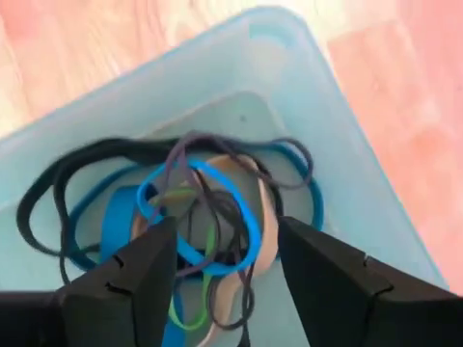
Given the gripper's current pointing direction, how far ahead of the fingertips is the translucent teal plastic bin at 243,83? Give it in cm. Number only. 10.3
As seen by the hand camera, should the hand move up or down to line up on the translucent teal plastic bin at 243,83? up
The translucent teal plastic bin at 243,83, left or right of the fingertips, and how much? Give it in cm. Number only. Count right as positive. 1.7
